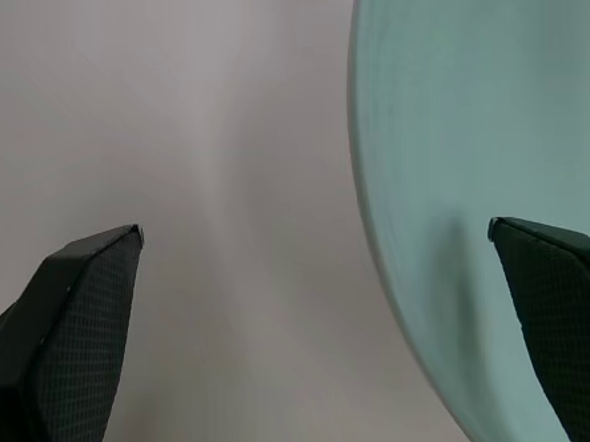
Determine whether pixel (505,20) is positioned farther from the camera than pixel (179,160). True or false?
false
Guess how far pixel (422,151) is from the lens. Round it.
4 in
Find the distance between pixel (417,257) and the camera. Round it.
4 in
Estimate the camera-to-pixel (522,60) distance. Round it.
5 in
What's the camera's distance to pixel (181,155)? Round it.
9 in
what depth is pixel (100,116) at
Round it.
8 in
